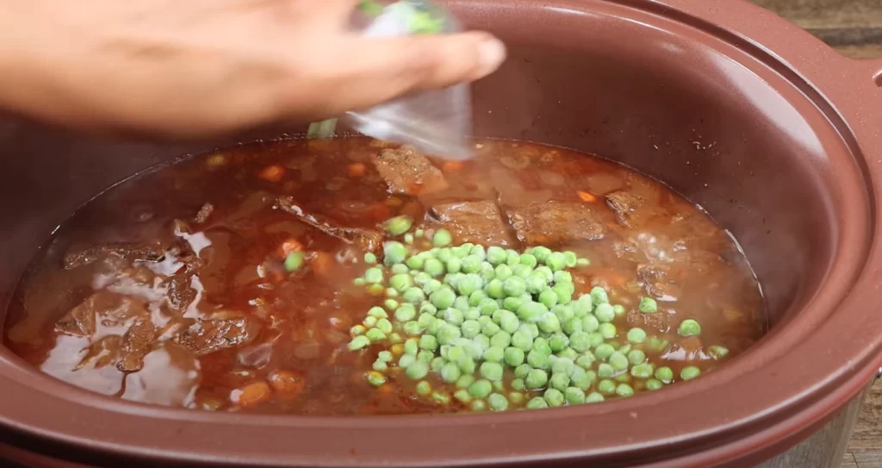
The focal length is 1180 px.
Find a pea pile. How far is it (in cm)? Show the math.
Position in the image: (502, 327)
Edges: (357, 283), (724, 354)
Size in the image = √((724 − 357)² + (354 − 283)²) = 374 px
Real size ≈ 14.1 cm
Distance from the camera = focal length × real size ÷ size in the image = 1180 × 14.1 ÷ 374 = 44.5 cm
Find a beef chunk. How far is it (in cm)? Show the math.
Position in the image: (114, 252)
Edges: (65, 257), (168, 248)
Size in the image = √((168 − 65)² + (257 − 248)²) = 103 px
Real size ≈ 4.2 cm
Distance from the camera = focal length × real size ÷ size in the image = 1180 × 4.2 ÷ 103 = 48.1 cm
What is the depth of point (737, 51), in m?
0.473
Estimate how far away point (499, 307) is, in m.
0.457
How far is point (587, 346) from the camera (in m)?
0.436
